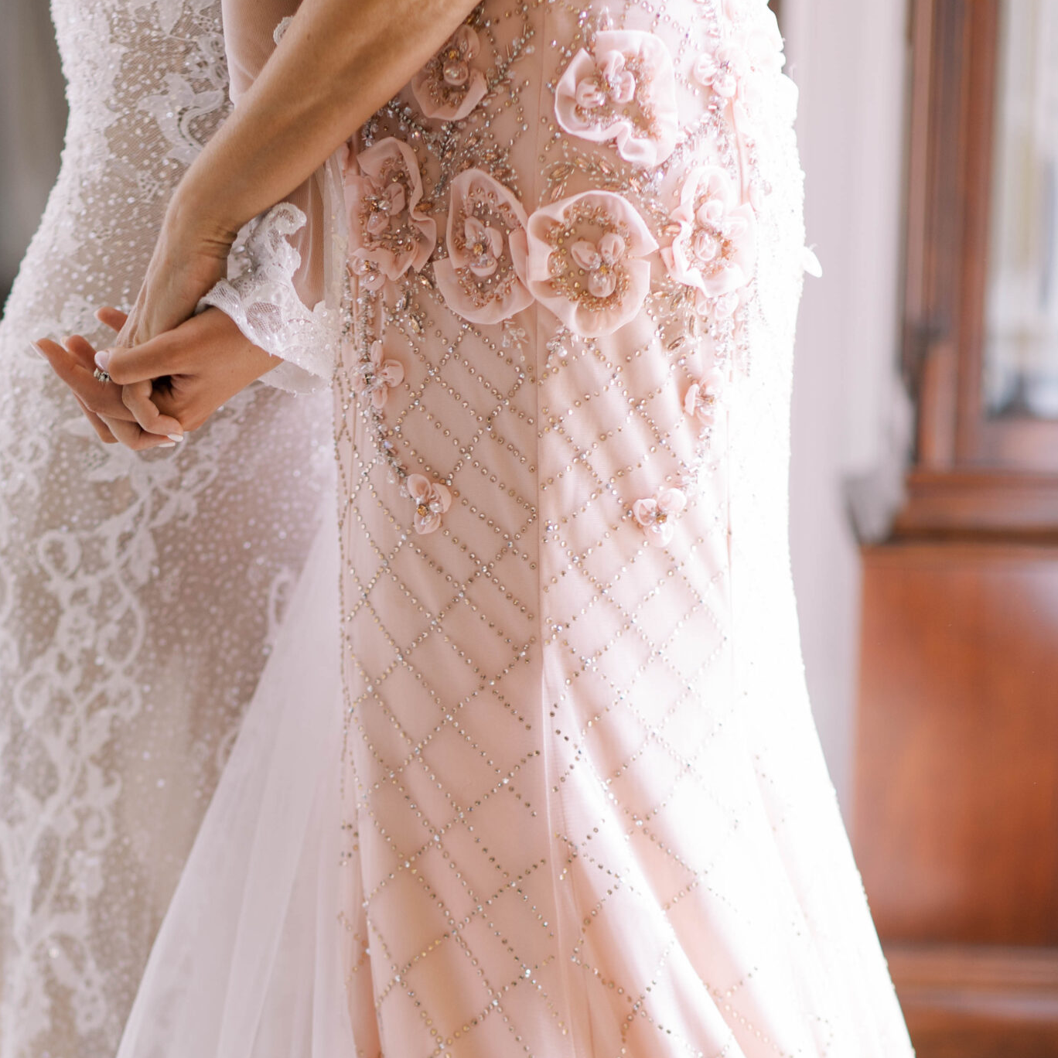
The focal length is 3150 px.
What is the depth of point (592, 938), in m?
1.80
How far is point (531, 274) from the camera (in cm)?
175.2
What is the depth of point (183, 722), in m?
2.05
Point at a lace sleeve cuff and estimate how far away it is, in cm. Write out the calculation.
Pixel: (275, 303)
Endpoints: (249, 222), (307, 390)
Span in pixels = sqrt((307 - 249)^2 + (390 - 222)^2) = 178 px
Physical span ≈ 10.0 cm
Distance from the camera = focal length * physical span / span in pixels = 3150 * 10.0 / 178 = 177.0 cm
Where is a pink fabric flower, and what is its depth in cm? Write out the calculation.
Pixel: (482, 251)
Endpoints: (481, 170), (487, 321)
Span in pixels = sqrt((487 - 481)^2 + (321 - 170)^2) = 151 px
Physical span ≈ 8.4 cm
Distance from the camera = focal length * physical span / span in pixels = 3150 * 8.4 / 151 = 175.2 cm
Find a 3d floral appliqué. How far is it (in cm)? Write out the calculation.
Pixel: (386, 212)
Endpoints: (382, 141), (390, 279)
Span in pixels = sqrt((390 - 382)^2 + (279 - 141)^2) = 138 px
Physical span ≈ 7.8 cm
Distance from the camera = focal length * physical span / span in pixels = 3150 * 7.8 / 138 = 178.0 cm
